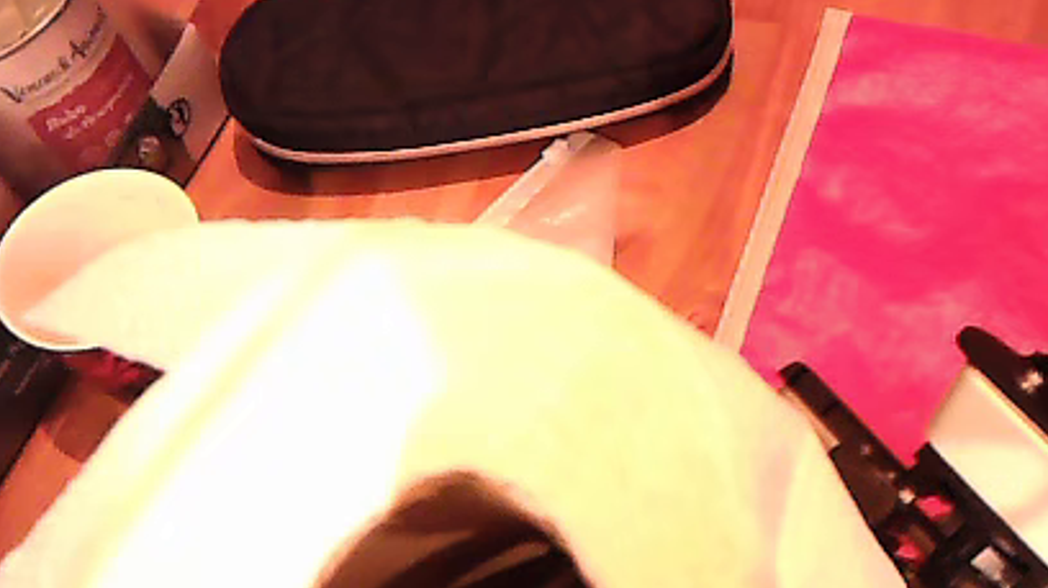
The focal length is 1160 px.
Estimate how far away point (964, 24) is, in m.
0.558
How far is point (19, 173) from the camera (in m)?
0.499
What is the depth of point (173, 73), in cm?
52.9
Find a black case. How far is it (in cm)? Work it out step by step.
Position in the image: (494, 55)
Edges: (225, 92), (731, 18)
Span in the image = sqrt((731 - 225)**2 + (92 - 18)**2) = 511 px
Actual span ~ 23.1 cm
Distance from the camera = focal length * actual span / span in the image = 1160 * 23.1 / 511 = 52.4 cm
